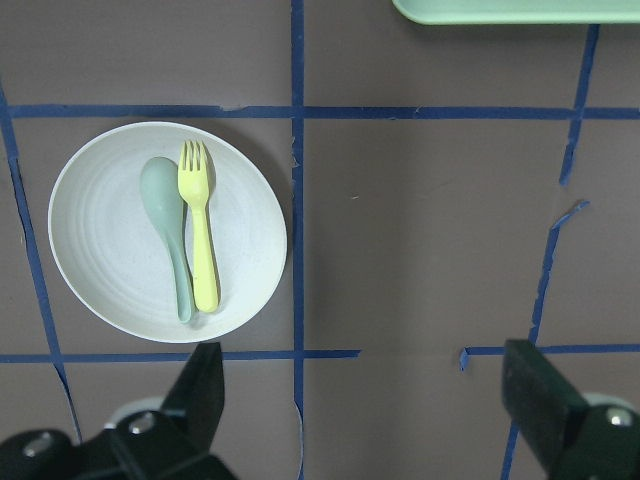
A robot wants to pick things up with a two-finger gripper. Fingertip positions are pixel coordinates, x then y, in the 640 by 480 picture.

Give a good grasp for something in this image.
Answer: [[155, 251], [225, 229]]

